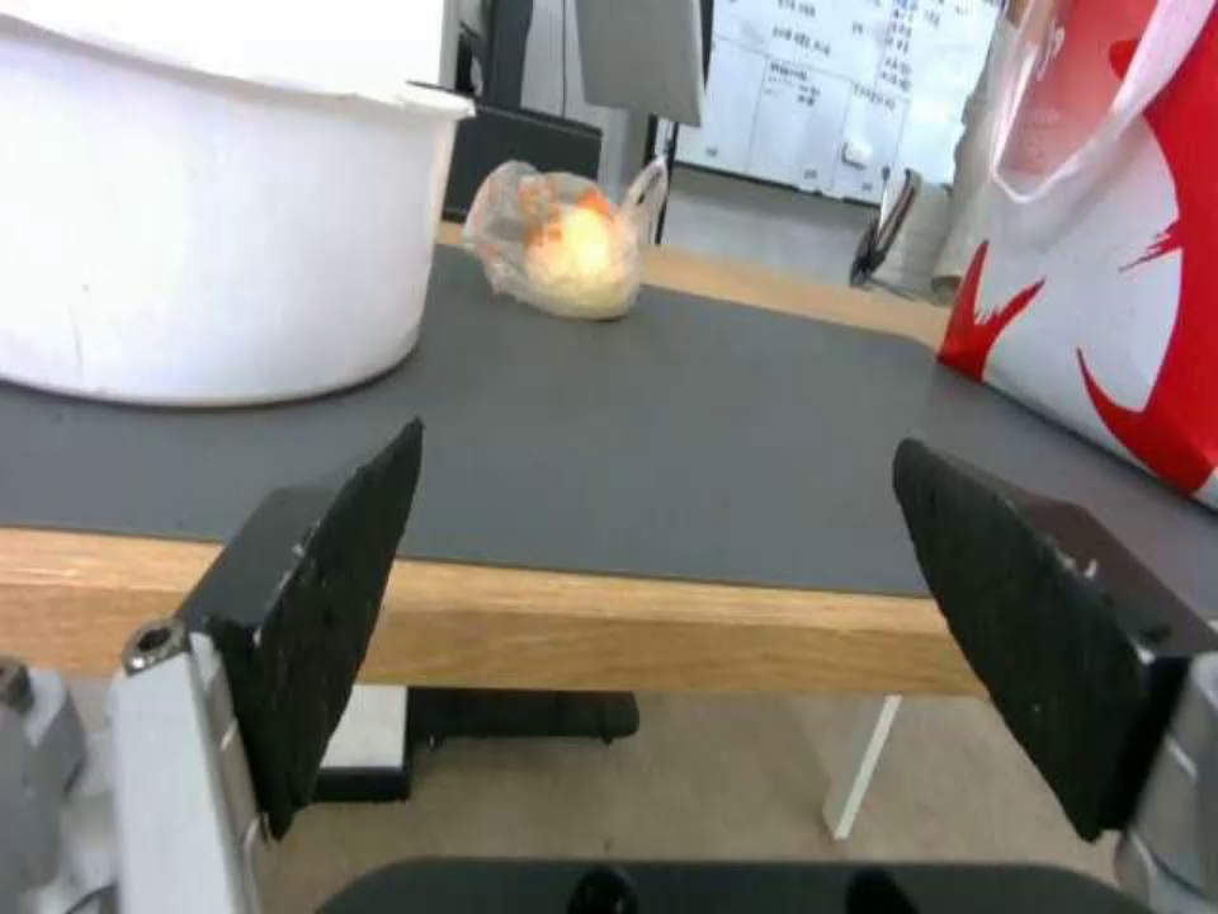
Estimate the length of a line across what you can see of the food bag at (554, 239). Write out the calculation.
Actual size ≈ 12.2 cm
Opposite edges: (463, 239), (647, 239)
Apparent size = 647 − 463 = 184 px
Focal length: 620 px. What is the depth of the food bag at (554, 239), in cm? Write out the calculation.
Distance = focal length × actual size ÷ apparent size = 620 × 12.2 ÷ 184 = 41.1 cm
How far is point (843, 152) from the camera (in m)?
2.956
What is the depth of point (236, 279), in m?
0.205
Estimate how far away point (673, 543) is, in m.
0.223
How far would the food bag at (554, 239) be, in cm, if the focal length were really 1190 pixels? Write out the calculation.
Distance = focal length × actual size ÷ apparent size = 1190 × 12.2 ÷ 184 = 78.9 cm
